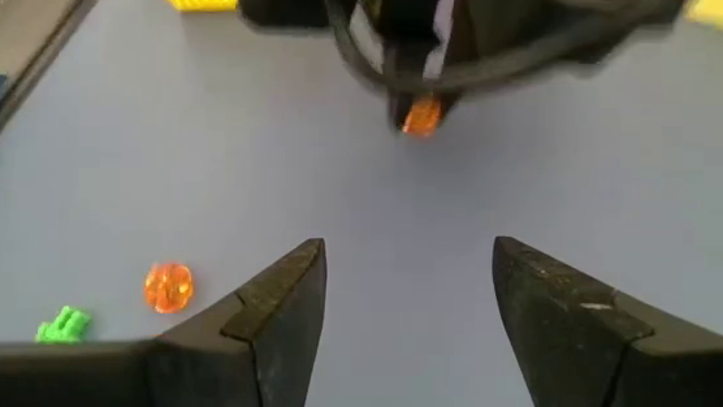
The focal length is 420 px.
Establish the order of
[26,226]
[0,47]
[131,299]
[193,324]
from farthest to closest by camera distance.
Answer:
[0,47], [26,226], [131,299], [193,324]

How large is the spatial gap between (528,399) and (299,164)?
0.167 m

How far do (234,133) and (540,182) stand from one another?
0.182m

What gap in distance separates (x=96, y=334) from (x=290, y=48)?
8.09 inches

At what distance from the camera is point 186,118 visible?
0.269m

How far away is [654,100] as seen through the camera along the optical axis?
0.245 metres

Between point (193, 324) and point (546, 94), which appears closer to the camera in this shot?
point (193, 324)

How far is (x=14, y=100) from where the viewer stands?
28.5 cm

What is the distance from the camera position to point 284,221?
23.3 cm

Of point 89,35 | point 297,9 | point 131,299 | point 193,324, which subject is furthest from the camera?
point 89,35

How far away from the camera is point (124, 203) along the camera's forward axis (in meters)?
0.247

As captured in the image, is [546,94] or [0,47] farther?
[0,47]

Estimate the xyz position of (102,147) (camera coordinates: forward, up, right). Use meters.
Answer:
(0.265, 0.035, -0.162)

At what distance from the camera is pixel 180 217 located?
0.785 feet

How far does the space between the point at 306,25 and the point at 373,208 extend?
0.357 ft

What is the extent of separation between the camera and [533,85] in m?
0.258

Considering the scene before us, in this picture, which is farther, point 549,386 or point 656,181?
point 656,181

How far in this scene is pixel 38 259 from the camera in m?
0.236

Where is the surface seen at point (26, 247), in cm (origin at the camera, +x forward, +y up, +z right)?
(24.0, -2.5, -18.8)

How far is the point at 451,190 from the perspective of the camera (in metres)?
0.232

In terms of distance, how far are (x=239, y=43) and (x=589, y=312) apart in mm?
289

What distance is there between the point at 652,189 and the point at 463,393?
0.483 feet

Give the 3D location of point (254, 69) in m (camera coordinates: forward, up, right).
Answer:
(0.283, 0.090, -0.072)
